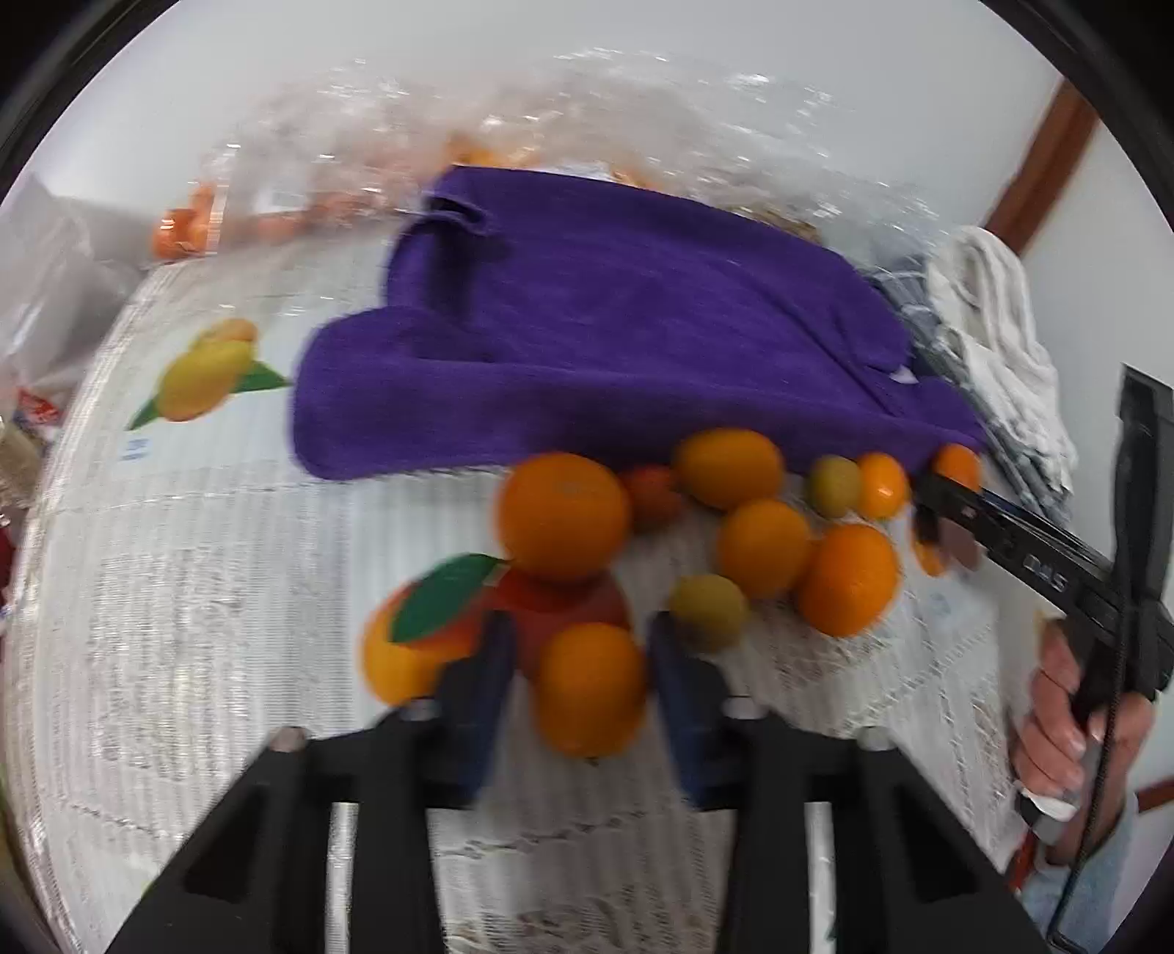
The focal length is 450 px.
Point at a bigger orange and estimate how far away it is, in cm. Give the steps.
Position in the image: (565, 514)
Edge pixels: (497, 505), (630, 531)
Size in pixels = sqrt((630 - 497)^2 + (531 - 505)^2) = 136 px
Physical size ≈ 4.0 cm
Depth = focal length * physical size / size in pixels = 450 * 4.0 / 136 = 13.2 cm
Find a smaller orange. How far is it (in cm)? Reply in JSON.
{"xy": [591, 690], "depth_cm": 9.8}
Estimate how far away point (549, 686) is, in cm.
10.1
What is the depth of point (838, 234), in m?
0.334
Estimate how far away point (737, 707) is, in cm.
7.7
